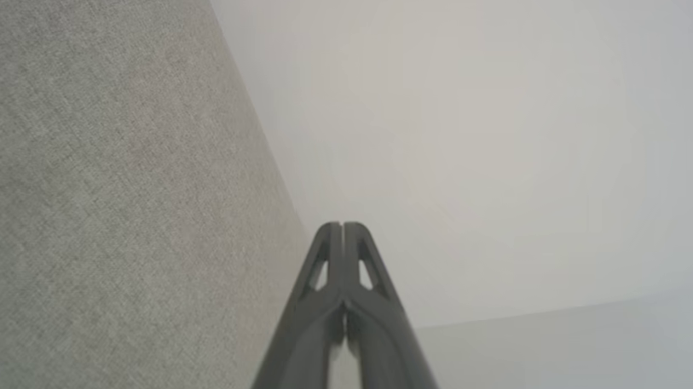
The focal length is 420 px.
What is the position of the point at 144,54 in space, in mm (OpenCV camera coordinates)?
(-121, -84, 244)

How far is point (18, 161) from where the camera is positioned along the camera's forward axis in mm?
158

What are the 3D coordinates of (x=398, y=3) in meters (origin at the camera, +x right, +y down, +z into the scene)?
(0.066, -0.240, 0.506)

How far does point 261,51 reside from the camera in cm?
57.0

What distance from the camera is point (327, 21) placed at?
532 millimetres

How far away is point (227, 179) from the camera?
31.5 centimetres

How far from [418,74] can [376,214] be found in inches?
10.11

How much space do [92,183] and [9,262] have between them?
50mm

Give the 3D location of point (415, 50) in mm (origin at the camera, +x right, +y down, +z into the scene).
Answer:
(91, -191, 538)

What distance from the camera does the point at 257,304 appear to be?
0.327 m

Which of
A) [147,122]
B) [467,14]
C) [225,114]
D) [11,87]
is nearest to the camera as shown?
[11,87]

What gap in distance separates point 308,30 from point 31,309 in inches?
18.60

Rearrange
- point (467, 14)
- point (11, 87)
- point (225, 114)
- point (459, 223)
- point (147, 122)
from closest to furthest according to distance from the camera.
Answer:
point (11, 87) < point (147, 122) < point (225, 114) < point (467, 14) < point (459, 223)

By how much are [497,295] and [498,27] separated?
48.9 centimetres

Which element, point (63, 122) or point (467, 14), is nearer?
point (63, 122)

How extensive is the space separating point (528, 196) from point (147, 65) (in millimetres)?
563

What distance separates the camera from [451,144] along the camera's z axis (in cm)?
61.0

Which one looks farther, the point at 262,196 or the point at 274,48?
the point at 274,48

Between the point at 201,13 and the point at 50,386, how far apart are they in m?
0.287

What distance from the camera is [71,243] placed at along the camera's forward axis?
175mm

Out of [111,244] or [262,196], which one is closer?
[111,244]

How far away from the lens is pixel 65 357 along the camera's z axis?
0.166 metres

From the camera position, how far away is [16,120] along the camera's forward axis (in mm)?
159
